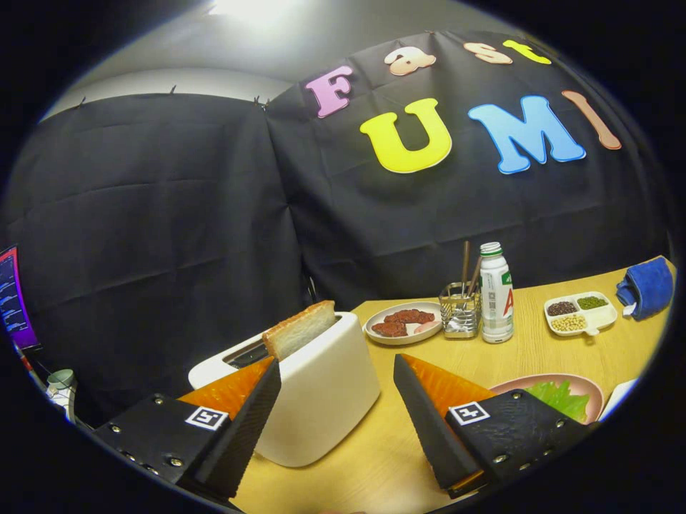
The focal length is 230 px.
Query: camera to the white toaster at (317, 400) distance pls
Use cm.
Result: 17.8
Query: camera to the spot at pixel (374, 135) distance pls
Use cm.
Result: 68.6
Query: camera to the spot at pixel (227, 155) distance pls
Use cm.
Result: 71.6
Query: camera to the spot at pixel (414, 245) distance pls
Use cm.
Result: 70.4
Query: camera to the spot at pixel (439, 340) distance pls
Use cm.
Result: 40.7
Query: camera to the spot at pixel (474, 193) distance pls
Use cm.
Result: 57.1
